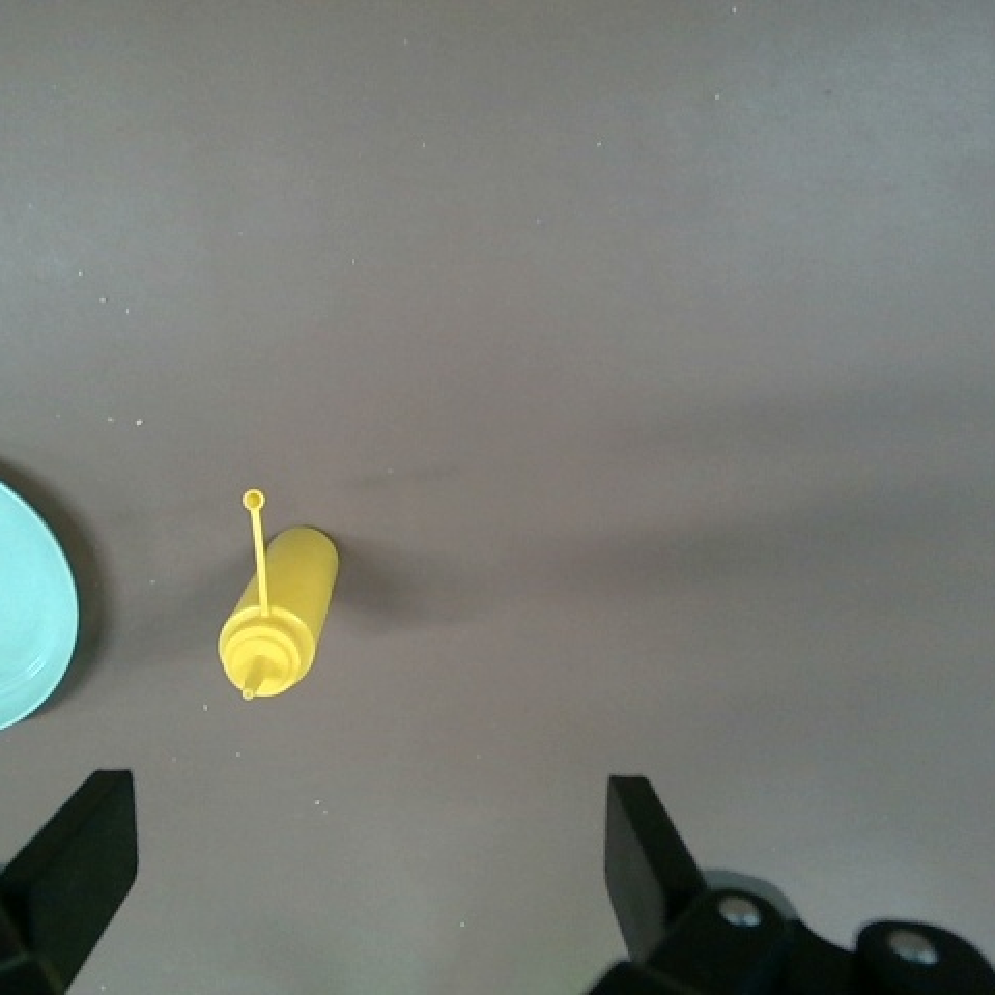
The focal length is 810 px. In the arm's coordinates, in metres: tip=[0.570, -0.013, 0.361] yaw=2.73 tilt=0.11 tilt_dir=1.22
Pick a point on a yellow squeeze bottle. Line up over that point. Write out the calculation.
Yellow squeeze bottle: pixel (272, 631)
Spot straight below the gripper: (405, 469)
Offset right in the picture ≈ -0.062 m
Offset up in the picture ≈ -0.050 m
Picture right, in the arm's axes = (cos(yaw), sin(yaw)) = (cos(2.73), sin(2.73)) = (-0.916, 0.400)
Picture up, in the arm's axes = (-sin(yaw), cos(yaw)) = (-0.400, -0.916)
Move = offset right × picture right + offset up × picture up = -0.062 × (-0.916, 0.400) + (-0.050) × (-0.400, -0.916) = (0.077, 0.021) m
New position = tip + move = (0.570, -0.013) + (0.077, 0.021) = (0.647, 0.008) m
Length of the move = √(0.077² + 0.021²) = 0.080 m
Lined up already (within 0.02 m)? 0.080 ≥ 0.02, so no
